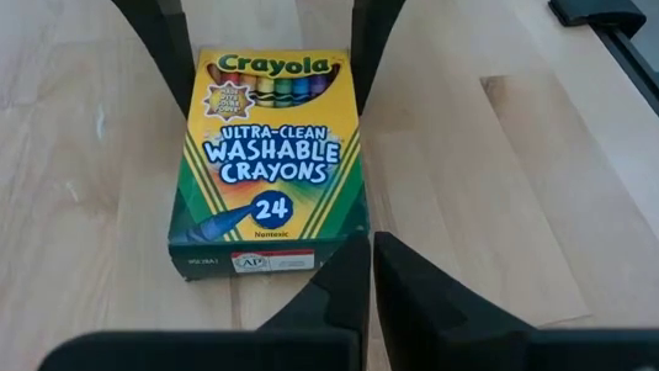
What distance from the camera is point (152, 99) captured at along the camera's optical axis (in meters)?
0.208

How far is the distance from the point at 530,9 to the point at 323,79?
6.73 inches

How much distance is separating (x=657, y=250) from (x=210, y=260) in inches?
7.51

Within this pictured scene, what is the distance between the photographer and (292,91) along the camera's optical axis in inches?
6.98

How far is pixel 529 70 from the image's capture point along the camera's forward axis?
0.229 metres

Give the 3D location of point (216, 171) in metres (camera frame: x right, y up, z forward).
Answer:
(-0.044, 0.005, 0.154)

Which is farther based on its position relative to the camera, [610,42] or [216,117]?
[610,42]

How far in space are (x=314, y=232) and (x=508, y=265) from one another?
0.086 m

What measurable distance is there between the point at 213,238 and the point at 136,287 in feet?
0.148

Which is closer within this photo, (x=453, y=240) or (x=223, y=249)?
(x=223, y=249)

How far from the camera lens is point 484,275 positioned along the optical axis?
6.50 inches

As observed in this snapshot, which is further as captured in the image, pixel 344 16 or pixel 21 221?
pixel 344 16

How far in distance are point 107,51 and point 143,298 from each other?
0.486 feet

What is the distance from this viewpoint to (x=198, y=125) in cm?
16.4

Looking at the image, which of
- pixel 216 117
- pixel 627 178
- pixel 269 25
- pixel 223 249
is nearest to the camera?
pixel 223 249

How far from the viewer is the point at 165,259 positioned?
164mm

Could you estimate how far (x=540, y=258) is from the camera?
0.170 m

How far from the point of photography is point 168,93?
210 millimetres

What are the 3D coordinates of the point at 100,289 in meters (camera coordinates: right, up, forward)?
(-0.090, -0.041, 0.157)

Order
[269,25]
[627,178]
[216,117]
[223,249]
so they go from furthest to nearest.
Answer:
[269,25]
[627,178]
[216,117]
[223,249]

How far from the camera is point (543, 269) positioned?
0.167 m

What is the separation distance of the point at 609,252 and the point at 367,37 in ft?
0.469

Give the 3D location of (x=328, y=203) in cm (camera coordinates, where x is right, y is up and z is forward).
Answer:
(0.0, -0.7, 15.1)
